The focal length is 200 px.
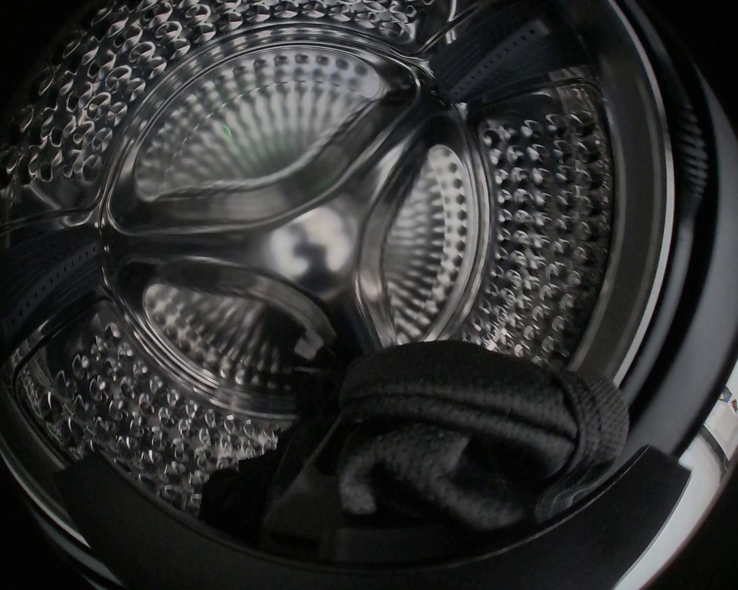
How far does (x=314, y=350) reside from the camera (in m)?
0.271

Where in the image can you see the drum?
(308, 231)

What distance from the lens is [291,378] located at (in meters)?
0.259
